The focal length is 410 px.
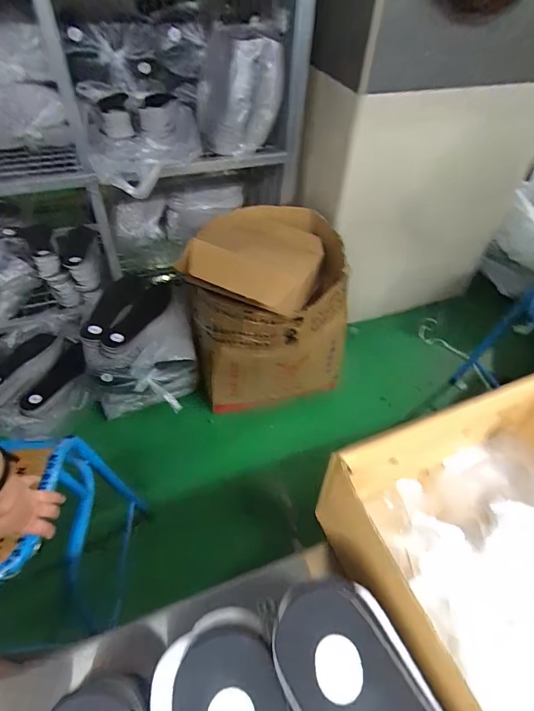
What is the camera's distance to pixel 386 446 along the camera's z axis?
0.283 m

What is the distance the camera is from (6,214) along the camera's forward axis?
3.850 ft

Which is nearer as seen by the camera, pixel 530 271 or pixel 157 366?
pixel 157 366

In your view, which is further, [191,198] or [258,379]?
[191,198]

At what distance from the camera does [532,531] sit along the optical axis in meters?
0.313

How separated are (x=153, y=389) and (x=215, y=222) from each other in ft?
1.636

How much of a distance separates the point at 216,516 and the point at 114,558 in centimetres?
24.6

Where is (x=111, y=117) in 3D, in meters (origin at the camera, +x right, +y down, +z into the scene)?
(-0.349, -0.537, 0.922)

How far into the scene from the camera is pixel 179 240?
4.750 feet

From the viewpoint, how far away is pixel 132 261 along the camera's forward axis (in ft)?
4.635

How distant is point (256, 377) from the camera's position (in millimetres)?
1097

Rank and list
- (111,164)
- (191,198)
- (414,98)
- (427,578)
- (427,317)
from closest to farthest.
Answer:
(427,578) < (111,164) < (414,98) < (191,198) < (427,317)

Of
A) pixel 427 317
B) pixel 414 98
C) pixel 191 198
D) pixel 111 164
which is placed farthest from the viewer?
pixel 427 317

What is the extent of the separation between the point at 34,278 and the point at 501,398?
1140mm

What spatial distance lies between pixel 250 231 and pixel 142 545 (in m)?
0.858

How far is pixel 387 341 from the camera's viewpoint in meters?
1.523

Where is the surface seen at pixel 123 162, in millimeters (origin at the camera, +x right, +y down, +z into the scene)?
(-328, -442, 935)

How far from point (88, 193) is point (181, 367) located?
492 mm

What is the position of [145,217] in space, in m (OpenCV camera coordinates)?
(-0.390, -0.444, 1.319)

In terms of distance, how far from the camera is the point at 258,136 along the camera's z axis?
103.3 cm

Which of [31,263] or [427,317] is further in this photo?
[427,317]

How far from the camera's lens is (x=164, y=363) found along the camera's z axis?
1025mm

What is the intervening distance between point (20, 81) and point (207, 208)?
55.5cm
